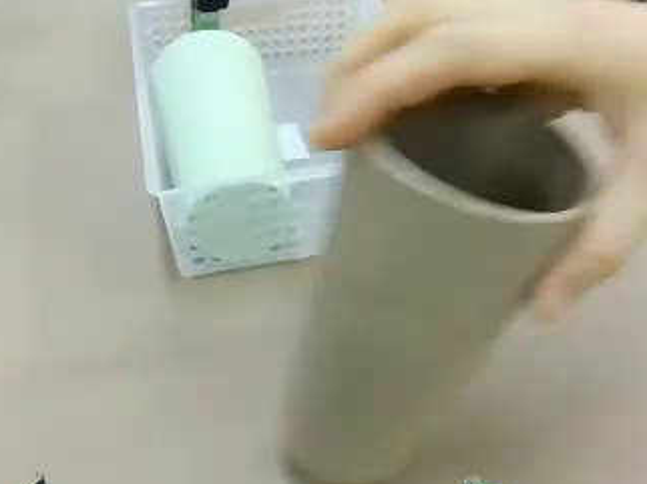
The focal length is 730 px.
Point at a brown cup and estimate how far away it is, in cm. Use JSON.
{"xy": [437, 304], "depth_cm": 21.9}
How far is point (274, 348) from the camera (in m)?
0.399
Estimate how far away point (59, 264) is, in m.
0.465
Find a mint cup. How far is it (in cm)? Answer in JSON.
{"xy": [216, 125], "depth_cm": 43.2}
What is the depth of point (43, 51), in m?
0.732
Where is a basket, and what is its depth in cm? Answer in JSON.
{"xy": [296, 23], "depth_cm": 61.0}
